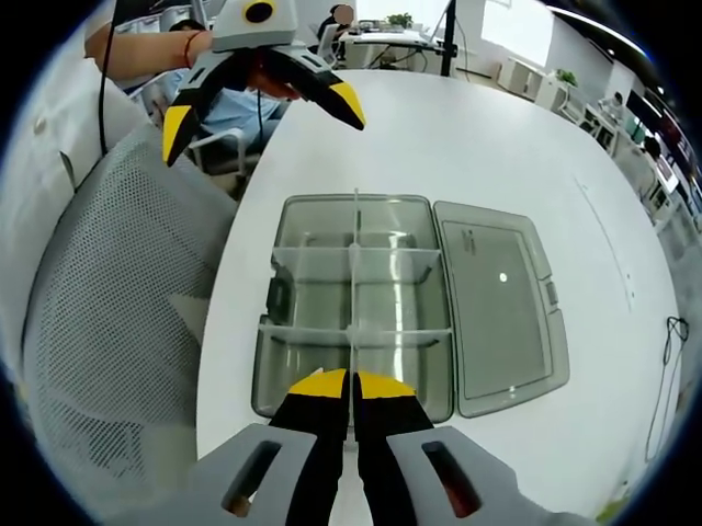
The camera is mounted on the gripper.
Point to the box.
(262, 362)
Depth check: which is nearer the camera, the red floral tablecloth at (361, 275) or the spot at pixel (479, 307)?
No red floral tablecloth in this image.
